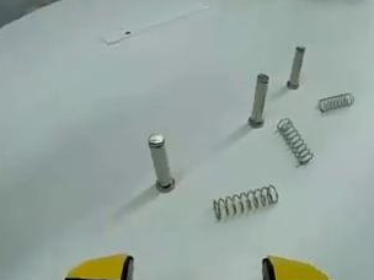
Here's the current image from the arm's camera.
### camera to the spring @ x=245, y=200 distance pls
Roughly 20.7 centimeters.

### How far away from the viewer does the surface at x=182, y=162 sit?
Roughly 24.1 centimeters from the viewpoint.

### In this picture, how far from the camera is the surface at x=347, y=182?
The surface at x=347, y=182 sits about 20.7 centimeters away.

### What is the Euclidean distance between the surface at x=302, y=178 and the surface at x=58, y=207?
The distance is about 22.4 centimeters.

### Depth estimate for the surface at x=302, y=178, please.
Looks like 21.7 centimeters.

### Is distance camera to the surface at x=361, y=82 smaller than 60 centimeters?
yep

